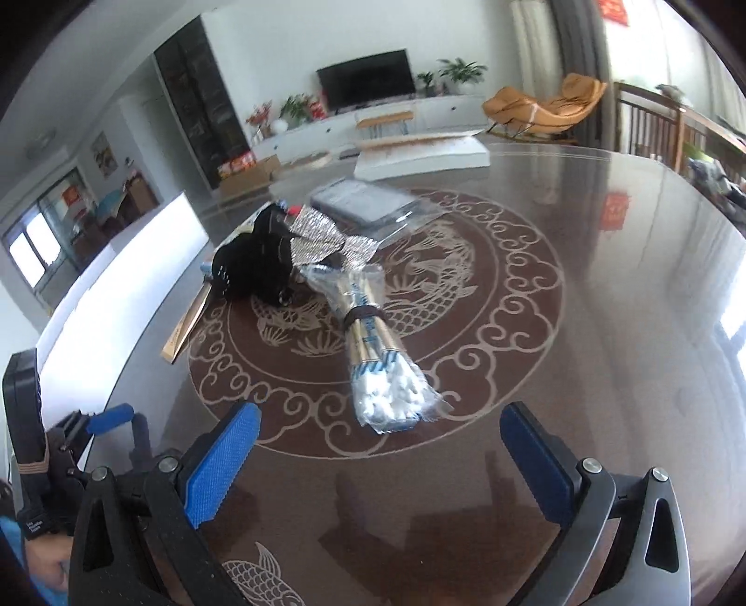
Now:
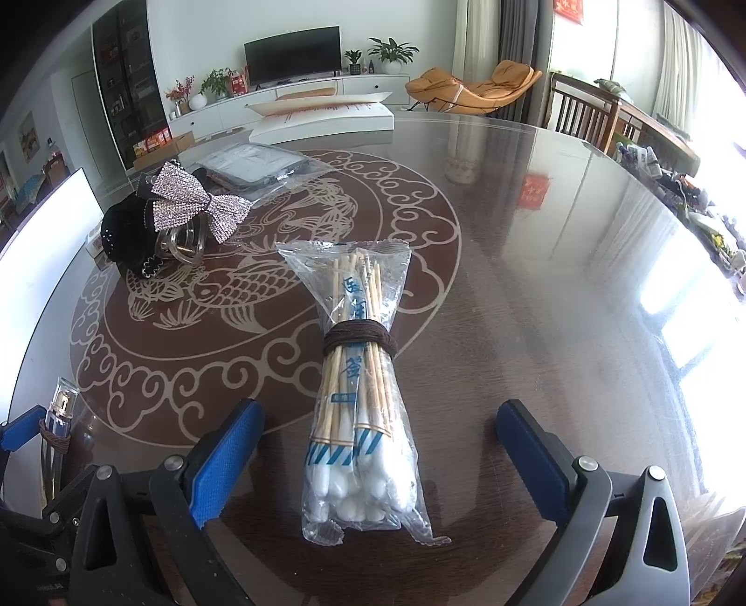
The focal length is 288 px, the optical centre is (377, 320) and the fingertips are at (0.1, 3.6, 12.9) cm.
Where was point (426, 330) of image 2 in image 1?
[538, 368]
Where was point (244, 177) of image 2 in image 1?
[364, 216]
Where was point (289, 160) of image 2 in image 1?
[402, 200]
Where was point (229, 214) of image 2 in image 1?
[361, 253]
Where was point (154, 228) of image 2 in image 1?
[291, 263]
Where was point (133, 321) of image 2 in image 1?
[266, 345]
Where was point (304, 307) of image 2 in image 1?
[440, 344]
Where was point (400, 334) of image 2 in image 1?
[518, 371]
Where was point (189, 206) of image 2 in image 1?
[325, 245]
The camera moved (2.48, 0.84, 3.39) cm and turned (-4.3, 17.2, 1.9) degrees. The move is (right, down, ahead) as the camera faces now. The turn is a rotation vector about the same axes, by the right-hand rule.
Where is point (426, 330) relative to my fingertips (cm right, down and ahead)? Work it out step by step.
Match in image 1: (538, 368)
Lens distortion: too large to triangulate
Depth by eye ~ 14.3 cm
Right of the camera = (x - centre x) * depth / focal length = (426 - 377) * 14.3 / 288 = 2.4 cm
Down from the camera = (y - centre y) * depth / focal length = (330 - 320) * 14.3 / 288 = 0.5 cm
From the fingertips = (right, down, depth) - fingertips = (2.4, 0.5, 14.3) - (0.1, 3.6, 12.9) = (2.3, -3.1, 1.4) cm
Between the fingers? no
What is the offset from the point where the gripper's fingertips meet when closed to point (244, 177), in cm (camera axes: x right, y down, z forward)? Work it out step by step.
Match in image 1: (364, 216)
Lens distortion: too large to triangulate
Depth by eye ~ 23.8 cm
Right of the camera ~ -13.2 cm
Down from the camera ~ -14.1 cm
From the fingertips = (right, down, depth) - fingertips = (-13.2, -14.1, 23.8) - (0.1, 3.6, 12.9) = (-13.3, -17.7, 10.9) cm
Between the fingers? no
